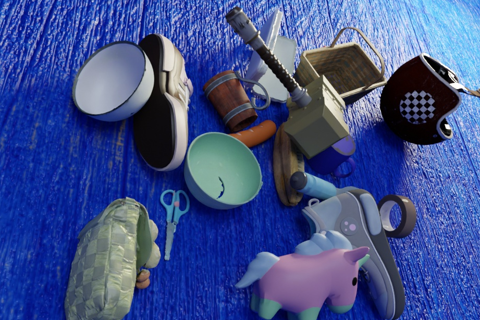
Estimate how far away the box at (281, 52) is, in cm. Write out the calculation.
Edge pixels: (280, 11), (260, 98)
Actual span across the view ≈ 21.2 cm
Apparent span = √((280 − 260)² + (98 − 11)²) = 89 px
Focal length ≈ 480 px
Distance = focal length × actual span / apparent span = 480 × 21.2 / 89 = 114.3 cm
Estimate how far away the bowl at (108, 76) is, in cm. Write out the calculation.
Edge pixels: (73, 81), (154, 81)
Actual span across the view ≈ 14.5 cm
Apparent span = 154 − 73 = 81 px
Distance = focal length × actual span / apparent span = 480 × 14.5 / 81 = 85.9 cm
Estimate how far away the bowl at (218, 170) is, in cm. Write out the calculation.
Edge pixels: (183, 171), (261, 172)
Actual span across the view ≈ 14.3 cm
Apparent span = √((261 − 183)² + (172 − 171)²) = 78 px
Distance = focal length × actual span / apparent span = 480 × 14.3 / 78 = 88.0 cm
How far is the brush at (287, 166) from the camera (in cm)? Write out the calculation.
Edge pixels: (283, 122), (283, 204)
Actual span across the view ≈ 17.2 cm
Apparent span = 204 − 122 = 82 px
Distance = focal length × actual span / apparent span = 480 × 17.2 / 82 = 100.7 cm
